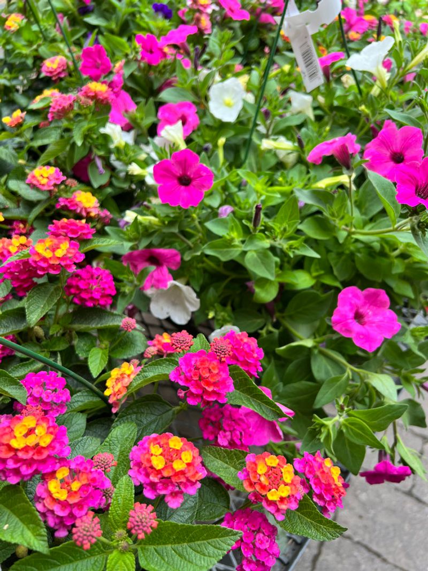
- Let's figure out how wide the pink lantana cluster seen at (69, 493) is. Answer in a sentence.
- To fit around the pink lantana cluster seen at (69, 493), the fingers should spread 4.7 cm.
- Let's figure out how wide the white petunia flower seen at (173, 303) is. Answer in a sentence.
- To fit around the white petunia flower seen at (173, 303), the fingers should spread 4.5 cm.
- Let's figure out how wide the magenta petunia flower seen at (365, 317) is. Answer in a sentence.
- To fit around the magenta petunia flower seen at (365, 317), the fingers should spread 5.5 cm.
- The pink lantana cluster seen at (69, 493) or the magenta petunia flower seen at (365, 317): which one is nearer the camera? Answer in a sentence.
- Of the magenta petunia flower seen at (365, 317) and the pink lantana cluster seen at (69, 493), the one nearer the lens is the pink lantana cluster.
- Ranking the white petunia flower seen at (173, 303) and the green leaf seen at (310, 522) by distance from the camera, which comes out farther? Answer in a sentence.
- Of the white petunia flower seen at (173, 303) and the green leaf seen at (310, 522), the more remote from the camera is the white petunia flower.
